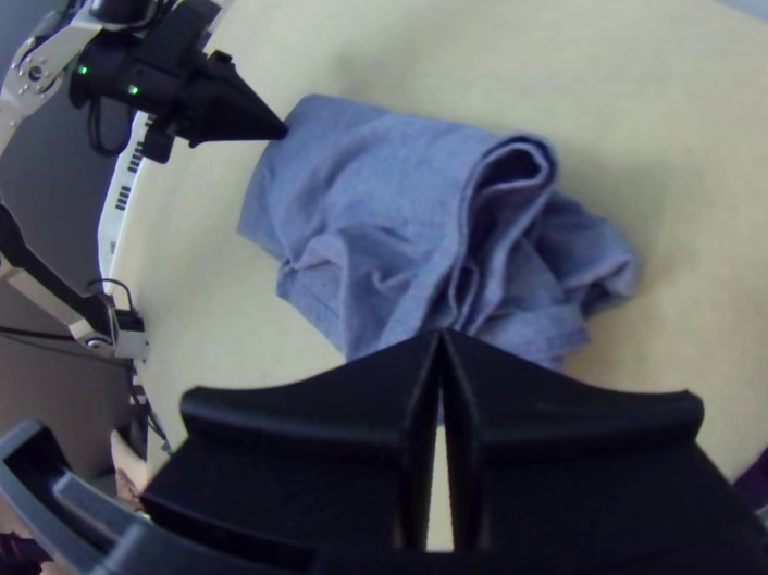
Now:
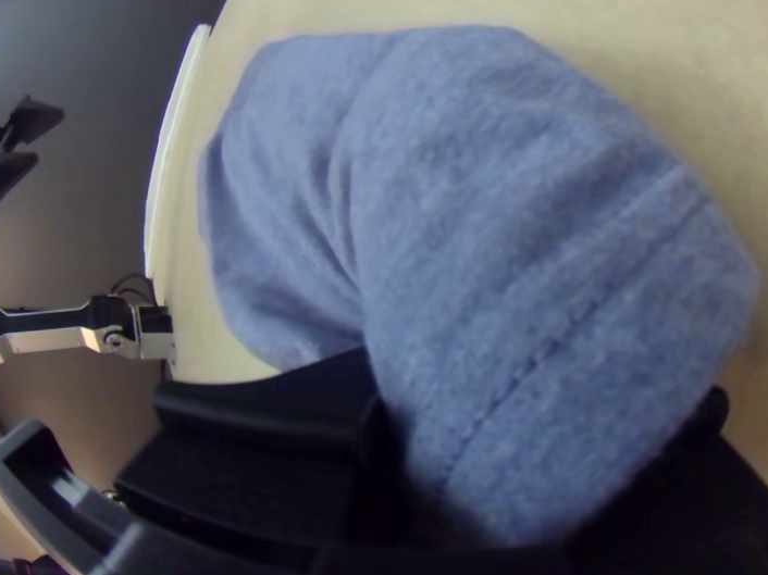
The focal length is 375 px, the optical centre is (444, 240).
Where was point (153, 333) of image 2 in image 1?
[133, 331]
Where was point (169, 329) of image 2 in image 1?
[143, 331]
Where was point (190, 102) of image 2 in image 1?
hidden
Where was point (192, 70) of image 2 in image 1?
hidden
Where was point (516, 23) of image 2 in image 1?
[425, 115]
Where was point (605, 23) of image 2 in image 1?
[462, 116]
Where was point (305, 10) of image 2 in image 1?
[298, 84]
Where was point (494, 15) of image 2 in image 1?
[416, 110]
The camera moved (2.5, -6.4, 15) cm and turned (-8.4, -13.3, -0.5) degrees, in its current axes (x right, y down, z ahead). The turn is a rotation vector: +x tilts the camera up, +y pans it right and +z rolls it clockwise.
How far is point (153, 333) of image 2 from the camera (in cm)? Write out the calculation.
In image 1: (133, 331)
Lens distortion: too large to triangulate
Depth: about 41.4 cm
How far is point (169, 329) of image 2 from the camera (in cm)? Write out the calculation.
In image 1: (143, 331)
Lens distortion: too large to triangulate
Depth: about 43.7 cm
